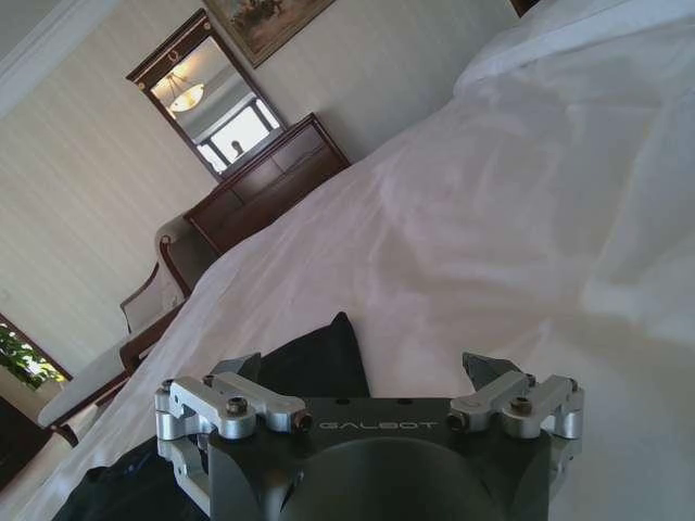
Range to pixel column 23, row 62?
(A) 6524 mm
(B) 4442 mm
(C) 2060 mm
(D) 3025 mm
D

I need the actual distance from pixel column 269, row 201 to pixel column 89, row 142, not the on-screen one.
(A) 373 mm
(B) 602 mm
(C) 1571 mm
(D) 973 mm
C

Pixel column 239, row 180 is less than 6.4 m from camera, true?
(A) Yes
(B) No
A

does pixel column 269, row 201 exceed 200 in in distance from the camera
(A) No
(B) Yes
A

